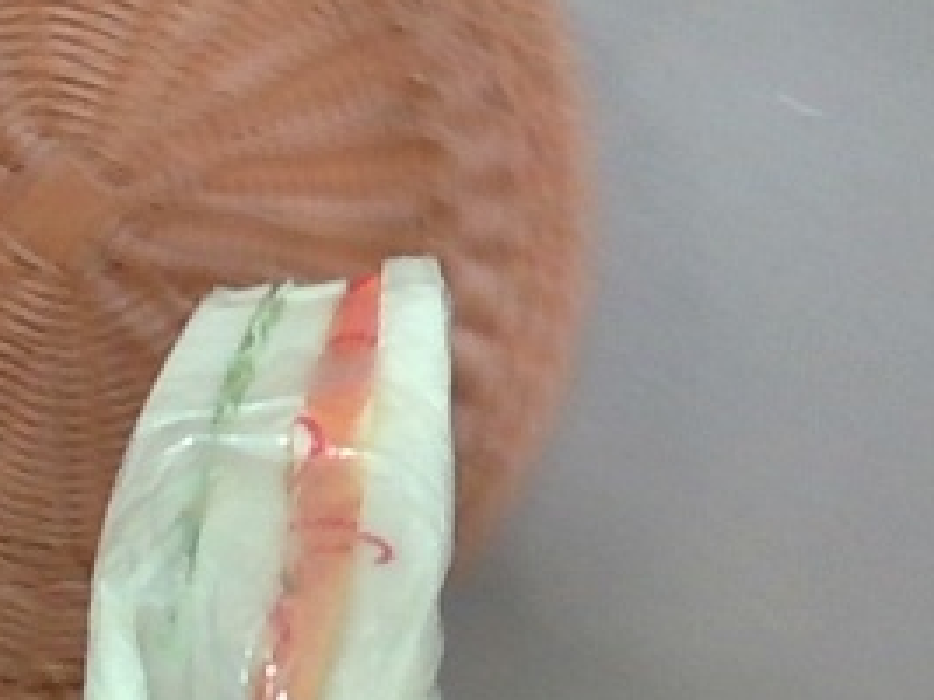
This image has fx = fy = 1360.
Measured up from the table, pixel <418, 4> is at 0.026 meters.
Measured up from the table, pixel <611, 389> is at 0.000 meters.
